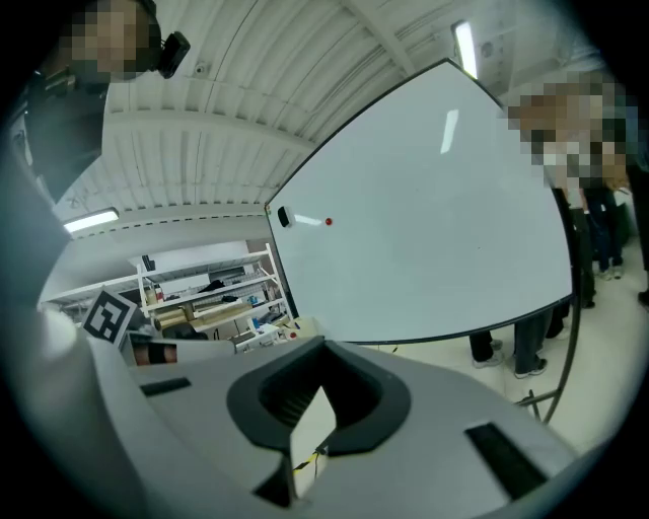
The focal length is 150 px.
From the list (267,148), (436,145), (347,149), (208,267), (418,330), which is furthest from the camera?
(208,267)

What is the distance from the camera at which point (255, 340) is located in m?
1.584

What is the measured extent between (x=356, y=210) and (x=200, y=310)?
2261 millimetres

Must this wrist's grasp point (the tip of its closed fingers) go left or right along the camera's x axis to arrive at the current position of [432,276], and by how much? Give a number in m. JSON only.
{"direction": "right", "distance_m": 0.344}

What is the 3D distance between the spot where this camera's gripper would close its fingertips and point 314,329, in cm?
75.6

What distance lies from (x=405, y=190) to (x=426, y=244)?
7.41 inches

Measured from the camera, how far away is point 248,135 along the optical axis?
50.90 inches

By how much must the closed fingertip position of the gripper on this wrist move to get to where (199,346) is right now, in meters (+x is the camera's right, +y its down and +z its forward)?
(-0.132, 0.045, 0.020)

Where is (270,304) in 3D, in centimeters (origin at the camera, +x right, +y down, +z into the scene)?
(-86.6, 74.5, 228.6)

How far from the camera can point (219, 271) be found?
244.1 cm

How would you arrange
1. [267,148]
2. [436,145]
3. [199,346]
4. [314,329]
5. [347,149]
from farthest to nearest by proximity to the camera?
[267,148] → [314,329] → [347,149] → [436,145] → [199,346]

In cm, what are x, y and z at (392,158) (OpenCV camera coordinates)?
(23.0, -33.6, 44.4)

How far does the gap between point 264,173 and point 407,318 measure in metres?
2.625

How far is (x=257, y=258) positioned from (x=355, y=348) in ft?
9.179

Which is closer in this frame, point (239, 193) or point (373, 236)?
point (373, 236)

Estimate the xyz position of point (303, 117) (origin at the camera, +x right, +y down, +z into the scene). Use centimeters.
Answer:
(-25.9, -169.5, 145.9)

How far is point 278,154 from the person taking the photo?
1914mm

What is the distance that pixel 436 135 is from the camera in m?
0.340

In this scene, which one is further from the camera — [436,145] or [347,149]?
[347,149]

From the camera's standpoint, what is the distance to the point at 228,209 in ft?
8.245

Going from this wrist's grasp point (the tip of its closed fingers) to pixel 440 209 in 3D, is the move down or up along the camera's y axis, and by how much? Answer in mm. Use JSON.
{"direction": "up", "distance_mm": 197}

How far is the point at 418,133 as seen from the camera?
0.373 m

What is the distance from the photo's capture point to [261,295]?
2562 mm

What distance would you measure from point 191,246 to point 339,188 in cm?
324.9

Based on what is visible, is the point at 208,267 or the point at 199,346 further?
the point at 208,267

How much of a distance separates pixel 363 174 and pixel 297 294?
0.683 m

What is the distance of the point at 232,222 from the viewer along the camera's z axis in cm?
285.9
